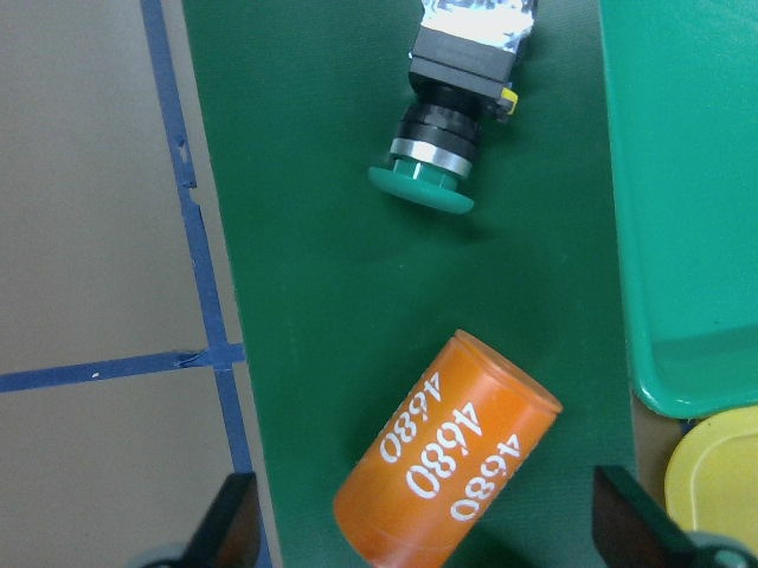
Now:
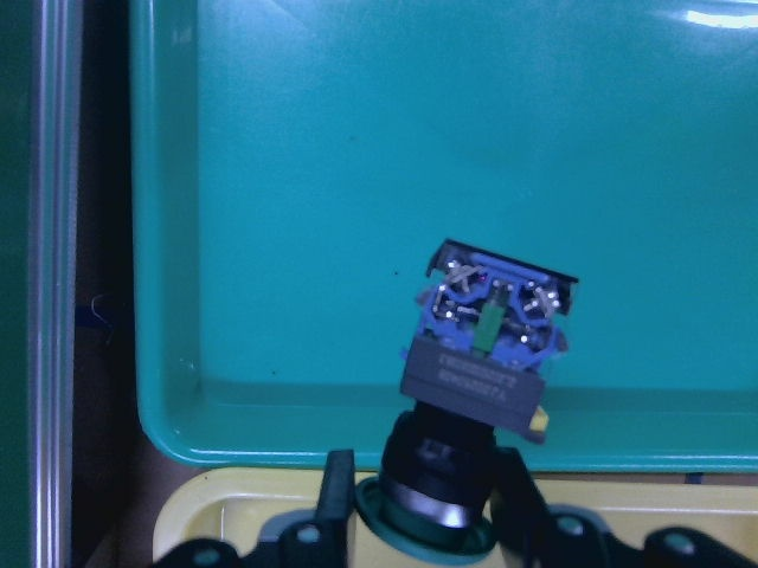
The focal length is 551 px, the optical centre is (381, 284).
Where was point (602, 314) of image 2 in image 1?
out of view
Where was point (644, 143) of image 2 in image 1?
out of view
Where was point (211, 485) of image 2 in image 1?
[714, 430]
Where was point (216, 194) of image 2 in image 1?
[643, 173]
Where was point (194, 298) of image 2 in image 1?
[641, 271]
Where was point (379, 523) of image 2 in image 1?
moved
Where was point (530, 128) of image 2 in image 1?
out of view
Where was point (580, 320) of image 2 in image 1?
out of view
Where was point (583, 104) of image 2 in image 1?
out of view
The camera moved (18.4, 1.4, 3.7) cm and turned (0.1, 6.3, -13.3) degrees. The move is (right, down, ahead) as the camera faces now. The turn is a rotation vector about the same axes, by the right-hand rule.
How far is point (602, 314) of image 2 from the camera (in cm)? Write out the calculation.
Match in image 1: out of view, so can't triangulate
Depth ≈ 26.6 cm
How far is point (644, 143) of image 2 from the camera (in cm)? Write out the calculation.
Match in image 1: out of view, so can't triangulate
Depth ≈ 25.5 cm
